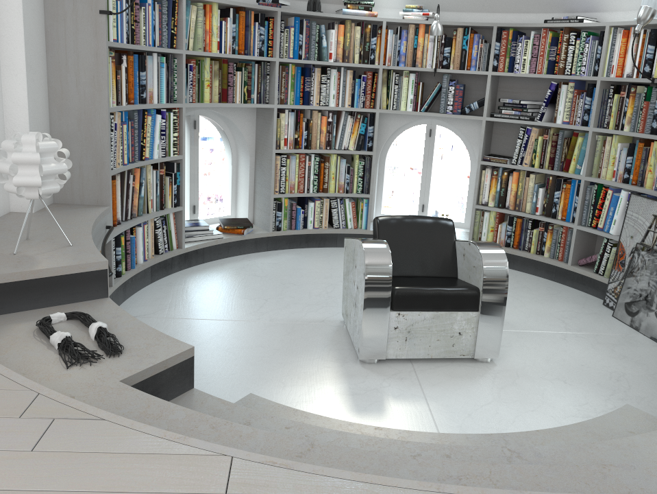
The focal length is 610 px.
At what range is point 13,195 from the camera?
340 centimetres

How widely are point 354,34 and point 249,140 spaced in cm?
130

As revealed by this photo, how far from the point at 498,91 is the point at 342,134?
4.73 feet

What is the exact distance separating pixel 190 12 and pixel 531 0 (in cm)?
279

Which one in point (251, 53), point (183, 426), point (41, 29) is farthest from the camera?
point (251, 53)

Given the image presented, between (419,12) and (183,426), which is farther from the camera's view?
(419,12)

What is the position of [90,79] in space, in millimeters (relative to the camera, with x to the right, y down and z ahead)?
(-1385, -969, 3500)

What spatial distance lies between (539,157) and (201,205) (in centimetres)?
2166

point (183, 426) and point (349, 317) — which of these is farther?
point (349, 317)

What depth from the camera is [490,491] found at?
1334 mm

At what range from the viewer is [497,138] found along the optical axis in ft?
18.0

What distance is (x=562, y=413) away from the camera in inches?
119

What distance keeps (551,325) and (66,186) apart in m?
3.25

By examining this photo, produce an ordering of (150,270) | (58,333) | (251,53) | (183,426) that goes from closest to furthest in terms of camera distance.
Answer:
(183,426) → (58,333) → (150,270) → (251,53)

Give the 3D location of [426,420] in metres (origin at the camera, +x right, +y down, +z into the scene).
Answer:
(0.46, 0.81, 2.89)

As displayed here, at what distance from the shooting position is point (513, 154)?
5.42 m

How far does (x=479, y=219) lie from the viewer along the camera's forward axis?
5.44 metres

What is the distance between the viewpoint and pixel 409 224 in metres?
3.81

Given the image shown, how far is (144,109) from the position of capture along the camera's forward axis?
13.7 ft

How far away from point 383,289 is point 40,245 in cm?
172

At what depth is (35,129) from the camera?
3.39 m

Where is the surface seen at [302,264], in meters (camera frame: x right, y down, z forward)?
(-0.22, 0.15, 5.10)

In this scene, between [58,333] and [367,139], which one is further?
[367,139]
